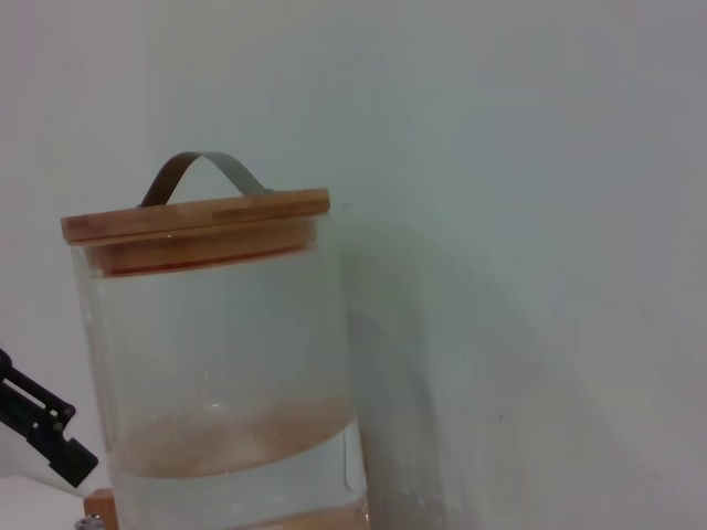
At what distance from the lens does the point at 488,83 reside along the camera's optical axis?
39.9cm

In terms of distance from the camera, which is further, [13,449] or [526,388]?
[13,449]

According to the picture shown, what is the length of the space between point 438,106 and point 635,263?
0.153 m

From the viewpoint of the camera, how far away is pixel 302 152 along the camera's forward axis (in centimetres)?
50.0

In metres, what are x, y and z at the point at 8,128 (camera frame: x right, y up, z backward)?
(-0.405, 0.160, -0.775)

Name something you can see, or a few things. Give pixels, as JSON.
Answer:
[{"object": "clear glass jar", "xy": [214, 364]}]

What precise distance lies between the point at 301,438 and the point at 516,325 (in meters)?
0.149

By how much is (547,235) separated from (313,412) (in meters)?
0.170

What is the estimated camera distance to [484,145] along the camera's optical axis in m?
0.408

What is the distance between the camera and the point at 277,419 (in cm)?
36.8

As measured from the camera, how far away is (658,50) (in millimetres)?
341

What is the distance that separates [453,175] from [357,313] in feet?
0.434

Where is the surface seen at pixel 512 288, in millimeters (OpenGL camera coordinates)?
(93, -13, -413)

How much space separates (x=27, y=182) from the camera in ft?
2.524

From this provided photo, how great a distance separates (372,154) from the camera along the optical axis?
46.1 centimetres

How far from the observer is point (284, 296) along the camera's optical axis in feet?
1.212

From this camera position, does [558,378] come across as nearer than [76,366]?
Yes

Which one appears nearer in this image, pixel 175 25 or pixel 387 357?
pixel 387 357
